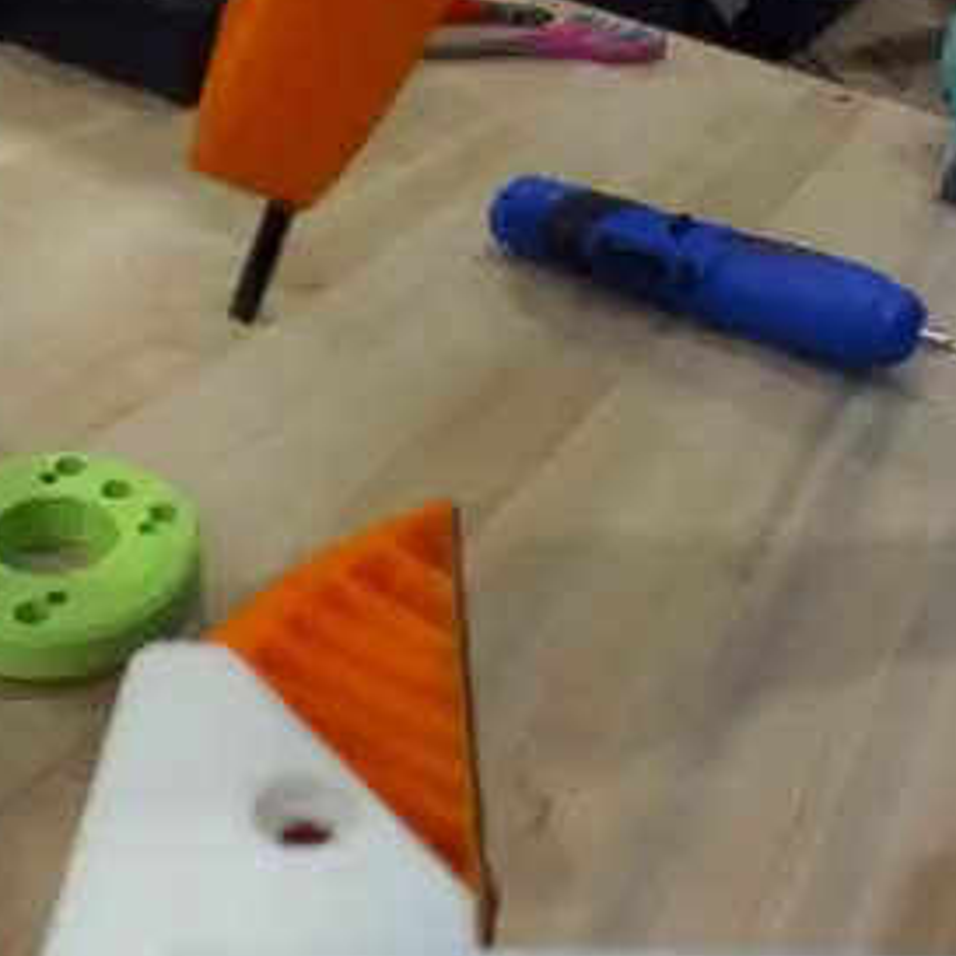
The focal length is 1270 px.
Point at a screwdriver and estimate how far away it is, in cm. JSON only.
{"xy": [796, 299], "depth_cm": 56.2}
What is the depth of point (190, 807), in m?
0.130
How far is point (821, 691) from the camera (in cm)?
41.4
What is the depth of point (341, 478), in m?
0.465
